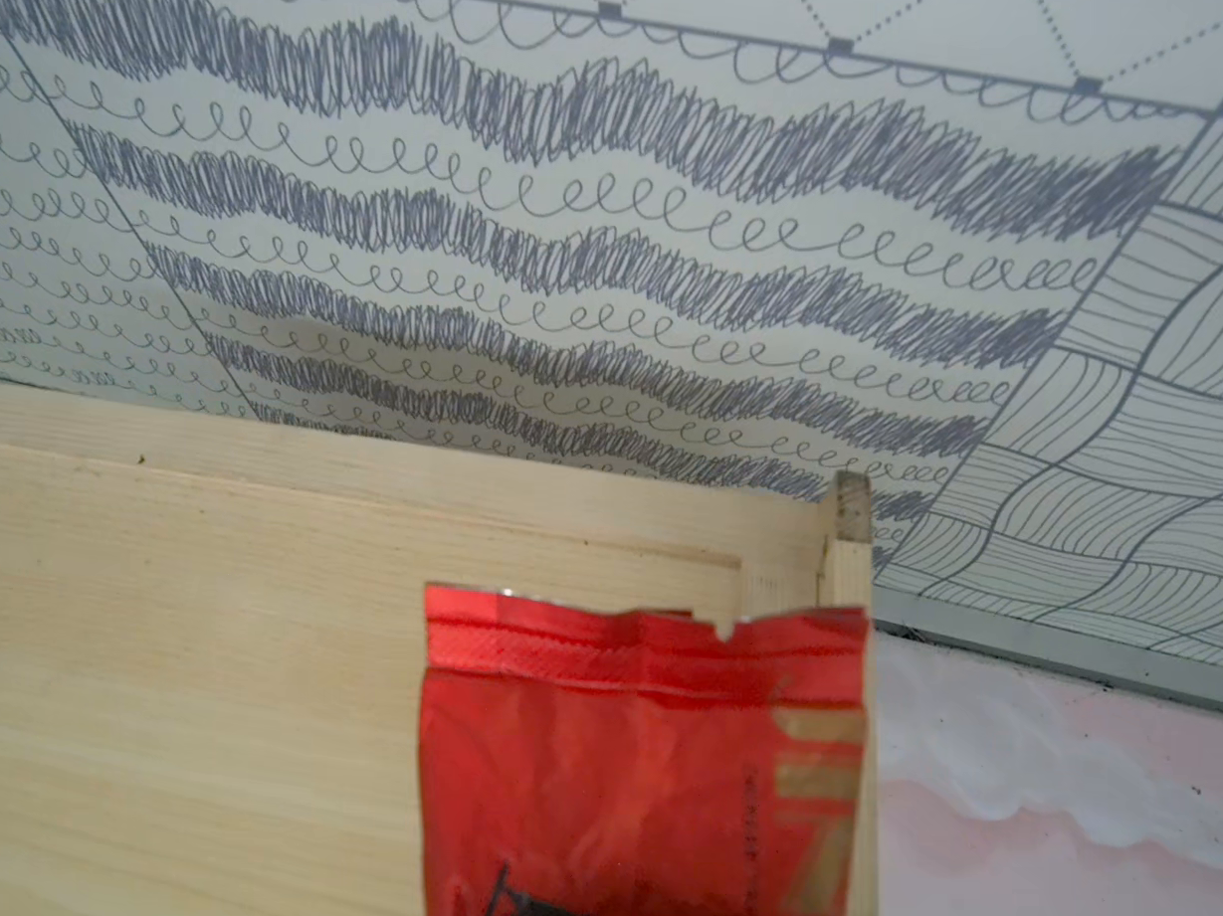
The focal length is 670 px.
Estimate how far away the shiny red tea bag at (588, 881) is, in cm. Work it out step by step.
Physical size ≈ 4.3 cm
Opposite edges: (424, 874), (847, 893)
Size in pixels = √((847 - 424)² + (893 - 874)²) = 423 px
Depth = focal length × physical size / size in pixels = 670 × 4.3 / 423 = 6.8 cm
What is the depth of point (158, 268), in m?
0.343
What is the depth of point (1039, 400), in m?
0.275
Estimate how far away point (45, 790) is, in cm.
14.6
